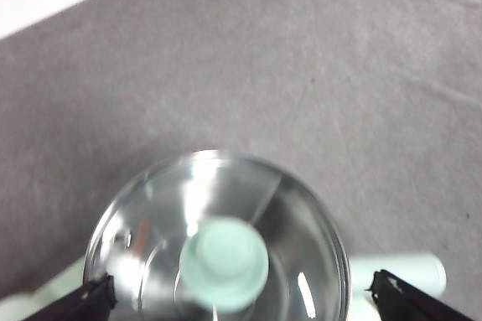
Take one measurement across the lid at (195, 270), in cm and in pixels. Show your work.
Actual size ≈ 15.6 cm
Edge pixels: (85, 270), (347, 272)
Size in pixels = sqrt((347 - 85)^2 + (272 - 270)^2) = 262 px
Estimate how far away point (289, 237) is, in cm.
25.1
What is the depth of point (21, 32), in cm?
47.3
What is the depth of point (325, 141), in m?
0.455
